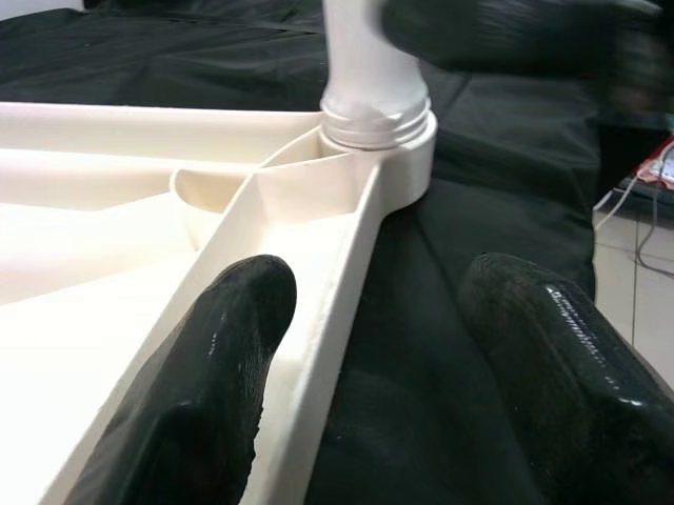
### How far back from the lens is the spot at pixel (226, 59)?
Approx. 13.4 in.

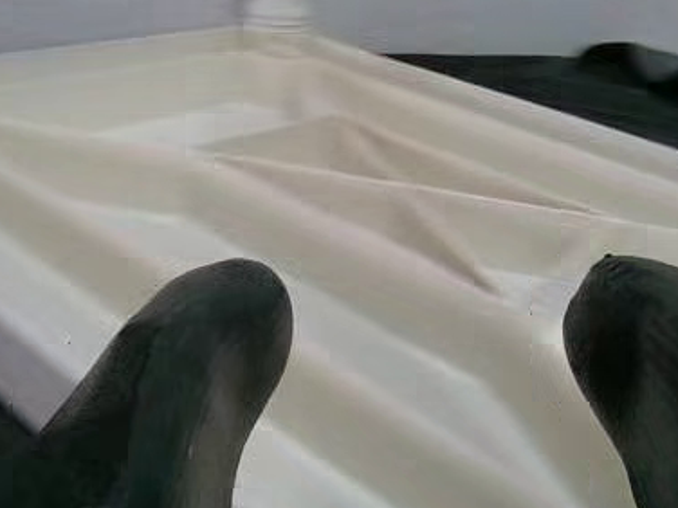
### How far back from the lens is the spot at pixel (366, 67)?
Approx. 16.8 in.

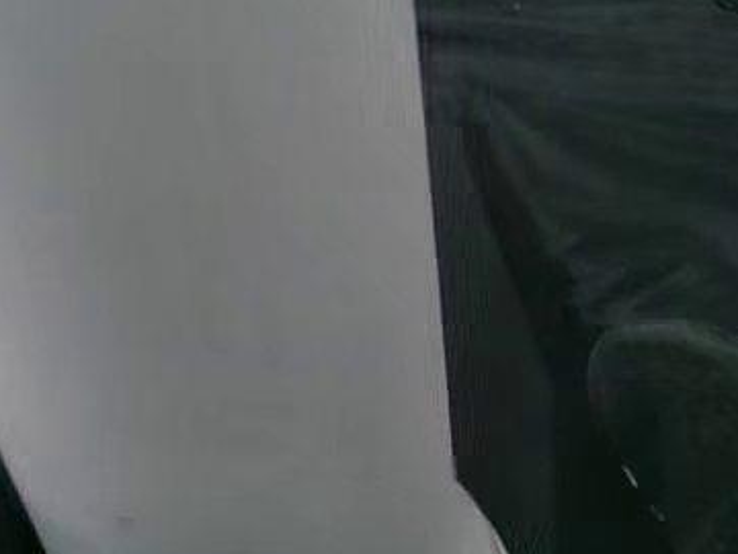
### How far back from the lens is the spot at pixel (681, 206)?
Approx. 9.8 in.

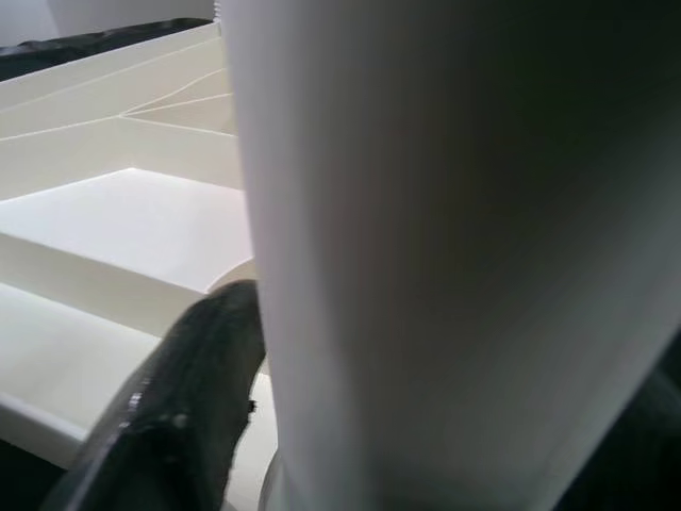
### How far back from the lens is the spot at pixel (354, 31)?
Approx. 1.7 in.

